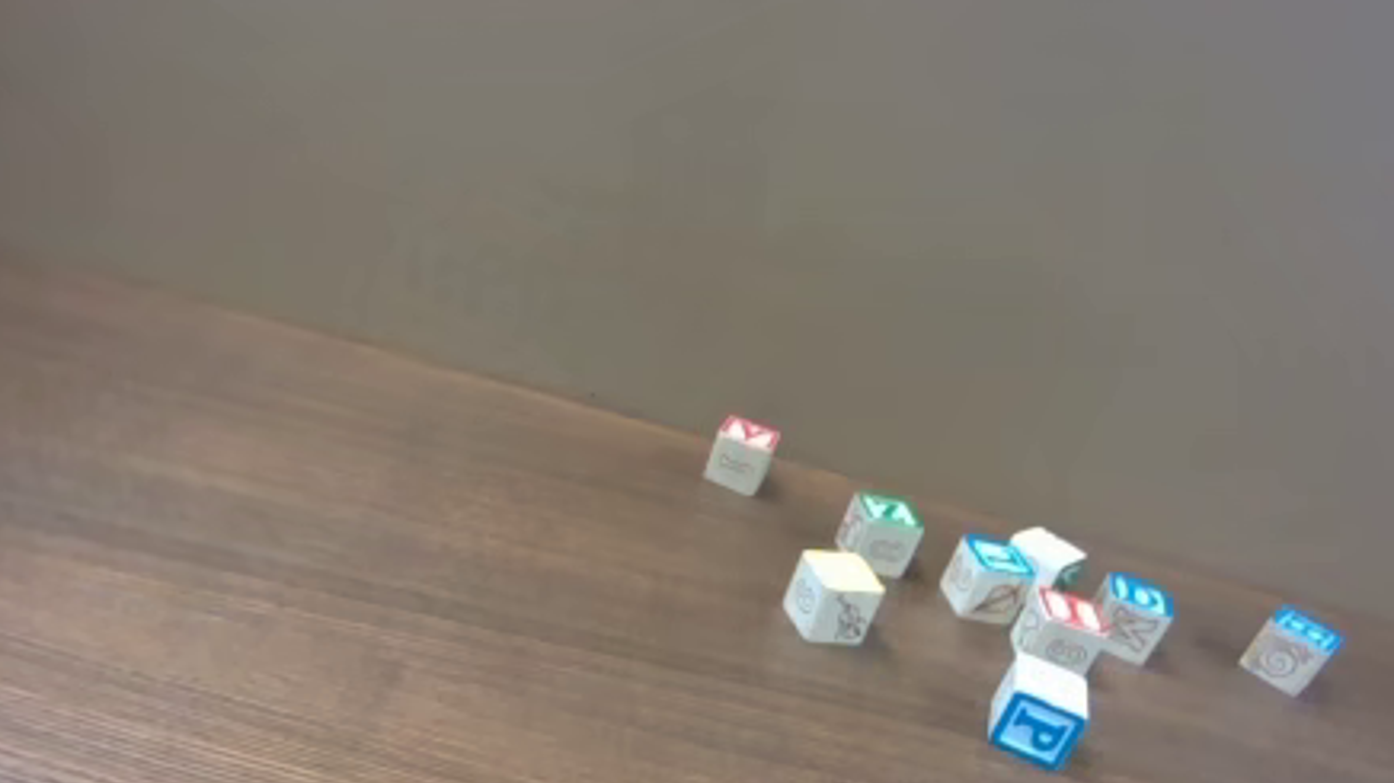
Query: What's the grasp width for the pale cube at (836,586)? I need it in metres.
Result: approx. 0.039 m
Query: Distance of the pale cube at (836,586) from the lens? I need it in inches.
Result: approx. 17.9 in
